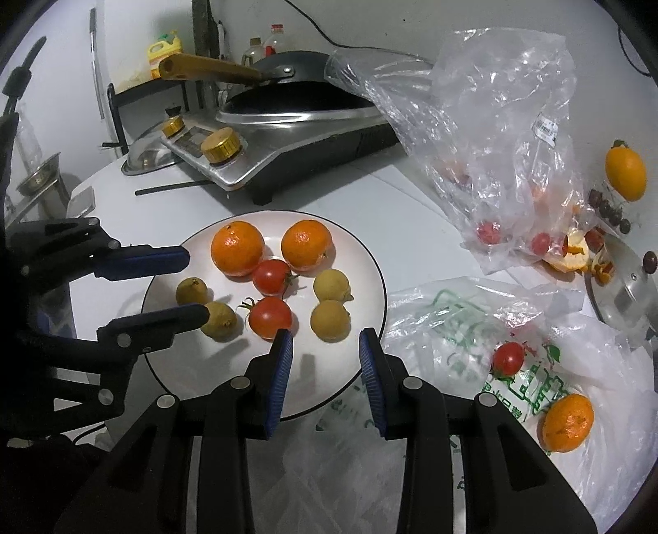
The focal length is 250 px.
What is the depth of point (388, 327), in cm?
16.9
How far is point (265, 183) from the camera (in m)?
0.26
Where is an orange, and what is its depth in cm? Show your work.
Position in the image: (236, 249)
Edge pixels: (220, 269), (254, 226)
Size in pixels = sqrt((254 - 220)^2 + (269 - 226)^2) = 55 px
Physical size: about 4.2 cm
Distance = focal length * physical size / size in pixels = 250 * 4.2 / 55 = 19.1 cm
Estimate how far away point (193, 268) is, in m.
0.20
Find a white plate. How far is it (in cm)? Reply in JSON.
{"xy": [197, 364], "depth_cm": 14.8}
